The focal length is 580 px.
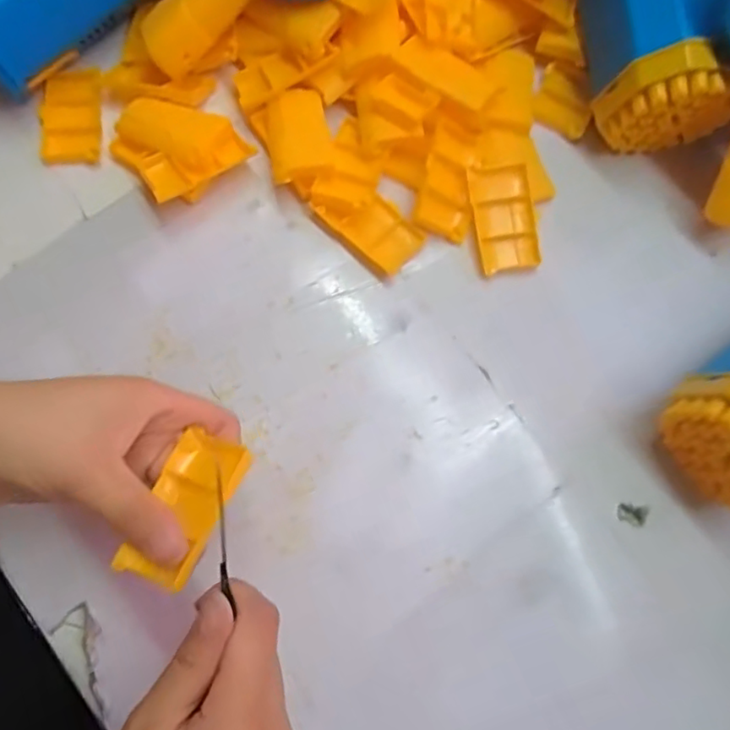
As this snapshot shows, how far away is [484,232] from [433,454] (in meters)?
0.135

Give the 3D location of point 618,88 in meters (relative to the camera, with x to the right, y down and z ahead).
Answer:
(0.142, -0.155, 0.337)

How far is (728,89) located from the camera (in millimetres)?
320

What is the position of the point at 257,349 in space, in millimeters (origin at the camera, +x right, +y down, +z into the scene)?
(-63, -9, 335)

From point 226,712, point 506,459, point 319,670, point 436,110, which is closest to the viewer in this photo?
point 226,712

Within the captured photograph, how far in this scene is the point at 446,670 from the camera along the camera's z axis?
0.295 m

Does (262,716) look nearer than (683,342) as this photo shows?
Yes

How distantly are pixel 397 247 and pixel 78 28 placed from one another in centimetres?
23.3

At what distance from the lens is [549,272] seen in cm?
35.5

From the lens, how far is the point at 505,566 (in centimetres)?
31.0

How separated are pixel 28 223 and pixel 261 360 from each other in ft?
0.558

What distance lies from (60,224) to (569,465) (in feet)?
1.089

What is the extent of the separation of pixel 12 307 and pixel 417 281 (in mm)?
241

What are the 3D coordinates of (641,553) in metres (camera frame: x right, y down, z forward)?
(0.144, 0.099, 0.311)

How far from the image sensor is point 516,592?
30.7 cm

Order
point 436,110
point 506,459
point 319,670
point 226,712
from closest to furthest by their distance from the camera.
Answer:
point 226,712 < point 319,670 < point 506,459 < point 436,110

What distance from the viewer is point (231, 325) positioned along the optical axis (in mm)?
337

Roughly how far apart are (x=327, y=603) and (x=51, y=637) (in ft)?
0.467

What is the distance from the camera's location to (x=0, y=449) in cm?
21.2

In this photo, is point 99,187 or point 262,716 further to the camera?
point 99,187

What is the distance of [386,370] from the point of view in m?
0.335

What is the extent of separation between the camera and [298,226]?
357mm

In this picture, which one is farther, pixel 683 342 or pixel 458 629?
pixel 683 342
